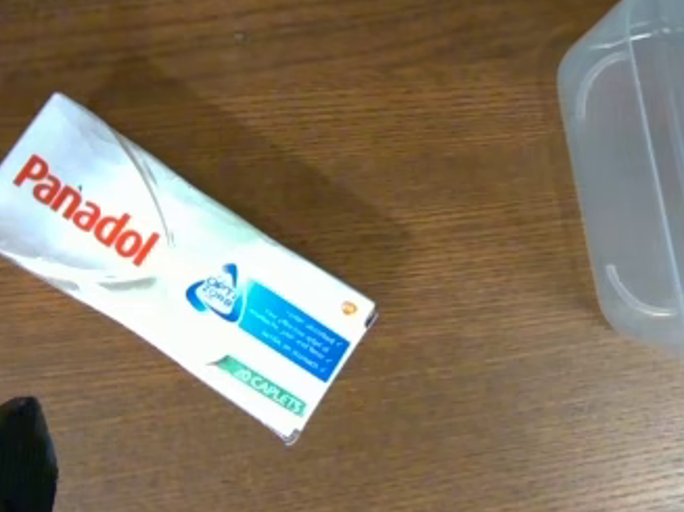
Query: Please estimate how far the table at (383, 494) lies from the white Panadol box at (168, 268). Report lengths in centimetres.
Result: 10.8cm
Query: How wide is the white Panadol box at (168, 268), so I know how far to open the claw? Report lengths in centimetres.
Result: 4.6cm
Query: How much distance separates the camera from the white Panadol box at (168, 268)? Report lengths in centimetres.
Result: 20.3cm
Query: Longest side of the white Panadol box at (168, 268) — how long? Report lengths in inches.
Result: 4.7in
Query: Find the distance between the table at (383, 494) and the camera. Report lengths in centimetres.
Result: 23.4cm
